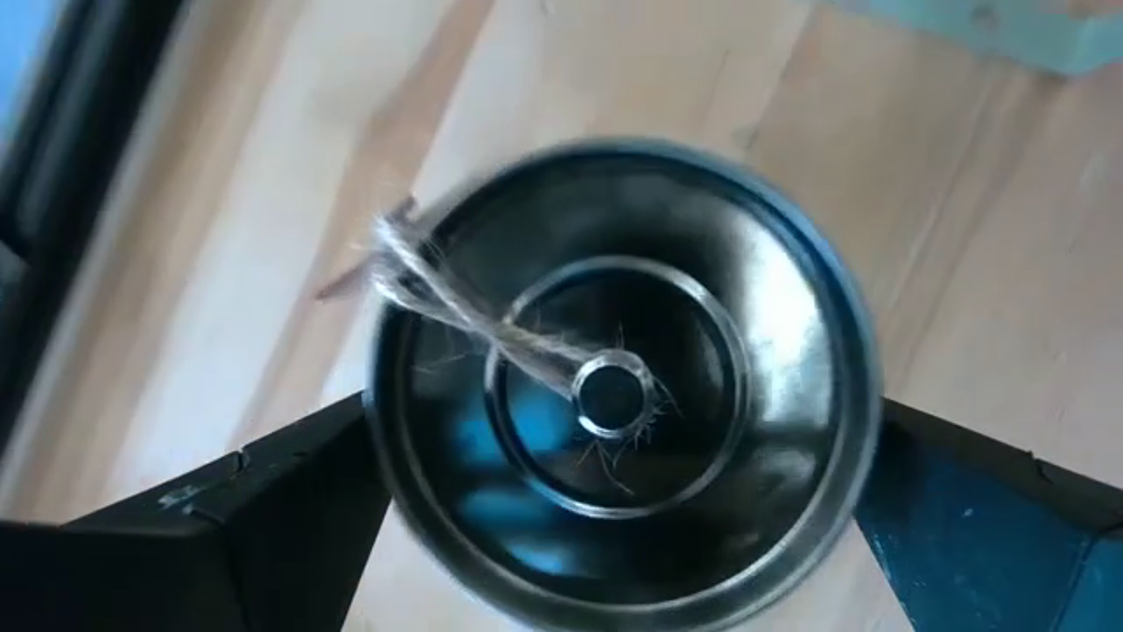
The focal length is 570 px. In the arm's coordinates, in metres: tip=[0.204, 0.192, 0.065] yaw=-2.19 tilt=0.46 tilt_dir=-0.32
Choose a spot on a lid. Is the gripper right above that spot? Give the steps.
Lid: at (629, 506)
Spot straight below the gripper: (617, 420)
Offset right in the image ≈ 0.003 m
Offset up in the image ≈ -0.013 m
Image right, in the arm's axes = (cos(yaw), sin(yaw)) = (cos(-2.19), sin(-2.19)) = (-0.580, -0.814)
Image up, in the arm's axes = (-sin(yaw), cos(yaw)) = (0.814, -0.580)
Move = offset right · image right + offset up · image up = 0.003 · (-0.580, -0.814) + (-0.013) · (0.814, -0.580) = (-0.012, 0.005) m
Goal = tip + move = (0.204, 0.192) + (-0.012, 0.005) = (0.192, 0.197) m
Length of the move = √((-0.012)² + 0.005²) = 0.013 m
Lined up (within 0.02 m)? 0.013 < 0.02, so yes
